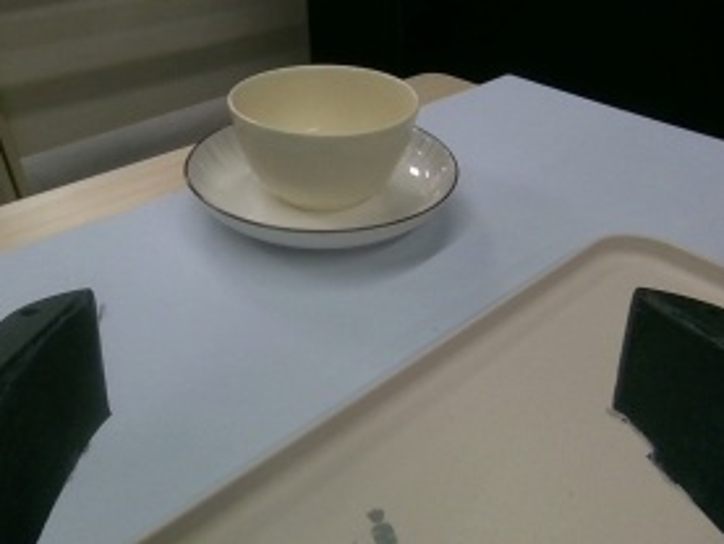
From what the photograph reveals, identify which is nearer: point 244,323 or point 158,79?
point 244,323

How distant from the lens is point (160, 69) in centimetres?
148.2

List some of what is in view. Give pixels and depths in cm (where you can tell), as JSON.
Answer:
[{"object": "bowl", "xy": [322, 132]}, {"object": "saucer", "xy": [427, 176], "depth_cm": 39.9}]

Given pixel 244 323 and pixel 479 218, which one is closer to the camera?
pixel 244 323

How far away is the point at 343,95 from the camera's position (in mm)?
402

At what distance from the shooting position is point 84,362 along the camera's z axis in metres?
0.082

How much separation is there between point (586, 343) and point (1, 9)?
137.6 centimetres

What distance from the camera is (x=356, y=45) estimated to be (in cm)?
142.8

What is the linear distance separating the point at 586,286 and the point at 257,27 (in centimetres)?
156.7

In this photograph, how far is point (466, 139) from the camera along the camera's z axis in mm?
489

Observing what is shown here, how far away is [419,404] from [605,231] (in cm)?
20.6

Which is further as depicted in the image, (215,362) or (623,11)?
(623,11)

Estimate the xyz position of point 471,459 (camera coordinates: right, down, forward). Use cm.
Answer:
(4.4, 7.6, 23.5)

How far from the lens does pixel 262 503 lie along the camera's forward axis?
209mm

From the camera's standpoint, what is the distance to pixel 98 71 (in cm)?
135.9

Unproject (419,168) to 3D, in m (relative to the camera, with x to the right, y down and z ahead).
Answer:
(0.039, -0.073, 0.408)

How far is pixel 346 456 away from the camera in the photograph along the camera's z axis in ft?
0.754

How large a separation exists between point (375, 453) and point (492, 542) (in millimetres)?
53
